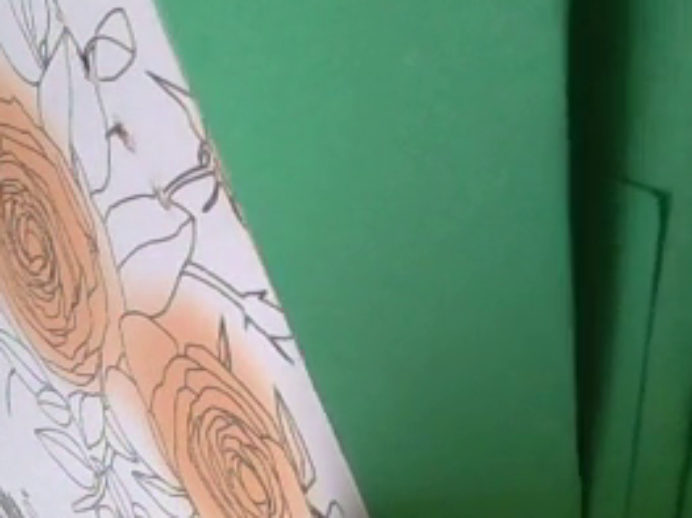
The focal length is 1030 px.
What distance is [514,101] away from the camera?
58mm

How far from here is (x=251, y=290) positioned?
0.094 meters

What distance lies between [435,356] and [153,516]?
68 mm

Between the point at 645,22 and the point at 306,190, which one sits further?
the point at 306,190

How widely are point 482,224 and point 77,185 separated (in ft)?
0.210

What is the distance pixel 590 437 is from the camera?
6.6 cm

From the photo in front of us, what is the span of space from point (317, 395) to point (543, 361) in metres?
0.026

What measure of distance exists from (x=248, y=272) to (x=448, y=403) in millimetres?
27

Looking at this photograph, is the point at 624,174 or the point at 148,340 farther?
the point at 148,340

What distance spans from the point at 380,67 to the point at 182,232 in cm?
4.2

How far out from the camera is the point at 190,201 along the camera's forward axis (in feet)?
0.318

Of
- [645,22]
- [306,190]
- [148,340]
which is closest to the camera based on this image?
[645,22]

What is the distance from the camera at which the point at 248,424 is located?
0.102 m

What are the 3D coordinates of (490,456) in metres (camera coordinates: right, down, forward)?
(0.010, 0.014, 0.073)

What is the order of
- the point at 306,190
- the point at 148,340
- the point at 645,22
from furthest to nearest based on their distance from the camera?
the point at 148,340
the point at 306,190
the point at 645,22

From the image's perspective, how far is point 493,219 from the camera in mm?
63

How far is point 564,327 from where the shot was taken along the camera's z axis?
0.063 m

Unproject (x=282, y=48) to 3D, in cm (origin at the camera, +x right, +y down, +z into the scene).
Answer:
(-0.4, -1.5, 7.0)

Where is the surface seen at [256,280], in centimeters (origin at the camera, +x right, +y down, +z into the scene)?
(-0.8, 0.2, 9.3)

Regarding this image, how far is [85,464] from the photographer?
0.464 feet

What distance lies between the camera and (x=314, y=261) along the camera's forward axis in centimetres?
7.9
